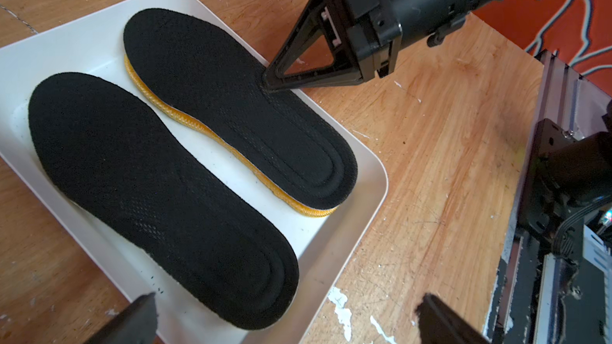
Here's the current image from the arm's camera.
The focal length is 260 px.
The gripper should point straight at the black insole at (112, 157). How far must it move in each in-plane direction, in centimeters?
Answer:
12.1 centimetres left / 0.5 centimetres up
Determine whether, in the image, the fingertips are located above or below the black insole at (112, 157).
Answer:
below
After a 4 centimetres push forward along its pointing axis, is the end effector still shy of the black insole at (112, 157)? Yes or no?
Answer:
yes
